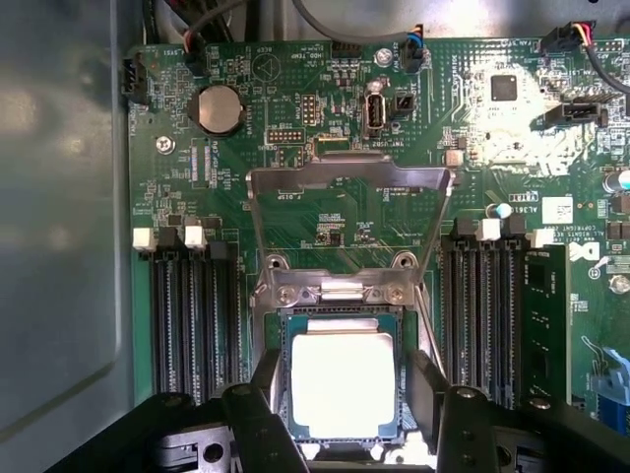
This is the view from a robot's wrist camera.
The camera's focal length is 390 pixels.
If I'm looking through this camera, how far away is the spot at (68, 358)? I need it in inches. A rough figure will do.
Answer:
Approximately 5 in
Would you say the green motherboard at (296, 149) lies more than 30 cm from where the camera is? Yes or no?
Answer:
No
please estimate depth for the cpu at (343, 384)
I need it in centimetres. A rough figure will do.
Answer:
Approximately 16 cm
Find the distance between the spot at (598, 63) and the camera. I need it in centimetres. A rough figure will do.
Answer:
Approximately 15 cm
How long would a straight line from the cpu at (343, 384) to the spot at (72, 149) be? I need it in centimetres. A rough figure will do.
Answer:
Approximately 13 cm
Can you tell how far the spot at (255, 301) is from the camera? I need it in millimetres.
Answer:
Approximately 163 mm
